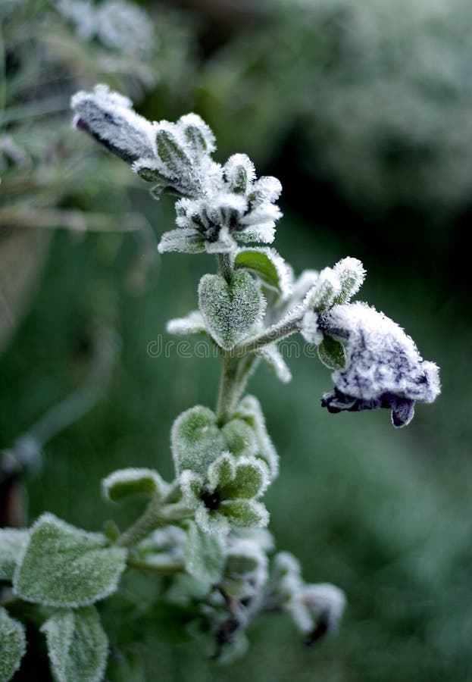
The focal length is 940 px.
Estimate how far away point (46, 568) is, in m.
0.255
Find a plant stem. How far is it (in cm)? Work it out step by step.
Position in the image: (153, 521)
Edges: (116, 542), (183, 505)
Size in the image = √((183 - 116)² + (542 - 505)²) = 77 px
Physical size ≈ 2.2 cm
Distance from the camera = focal length × physical size / size in the image = 940 × 2.2 / 77 = 26.9 cm
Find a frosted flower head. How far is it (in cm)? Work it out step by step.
Position in the image: (227, 211)
Edges: (160, 251), (277, 181)
Size in the image = √((277 - 160)² + (251 - 181)²) = 136 px
Physical size ≈ 3.4 cm
Distance from the camera = focal length × physical size / size in the image = 940 × 3.4 / 136 = 23.5 cm
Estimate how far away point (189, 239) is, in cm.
24.2
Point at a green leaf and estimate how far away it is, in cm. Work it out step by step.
Position in the image: (67, 565)
Edges: (19, 565), (123, 567)
Size in the image = √((123 - 19)² + (567 - 565)²) = 104 px
Physical size ≈ 2.8 cm
Distance from the camera = focal length × physical size / size in the image = 940 × 2.8 / 104 = 25.3 cm
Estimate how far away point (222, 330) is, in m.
0.236
